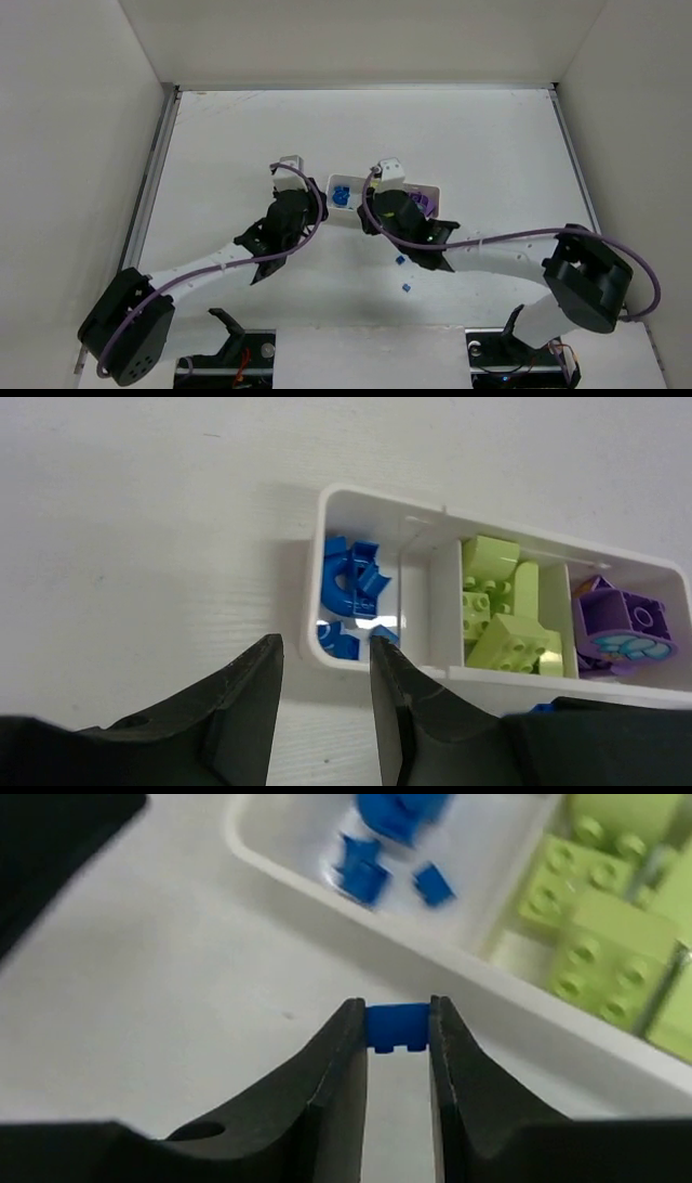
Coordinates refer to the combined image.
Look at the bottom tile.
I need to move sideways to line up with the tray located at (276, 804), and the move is 4.8 cm left.
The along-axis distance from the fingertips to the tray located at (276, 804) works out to 10.1 cm.
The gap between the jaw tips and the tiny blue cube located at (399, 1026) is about 0.8 cm.
